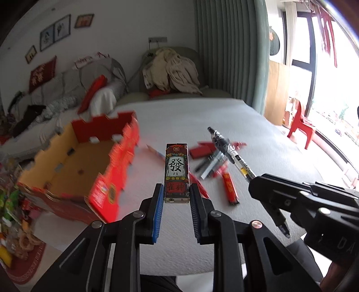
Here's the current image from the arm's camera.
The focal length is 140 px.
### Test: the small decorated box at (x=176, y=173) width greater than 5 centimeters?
no

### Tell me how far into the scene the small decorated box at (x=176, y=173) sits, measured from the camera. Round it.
13 centimeters

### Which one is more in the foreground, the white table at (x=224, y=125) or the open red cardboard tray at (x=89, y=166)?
the open red cardboard tray

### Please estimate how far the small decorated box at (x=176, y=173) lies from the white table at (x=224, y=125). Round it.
39 centimeters

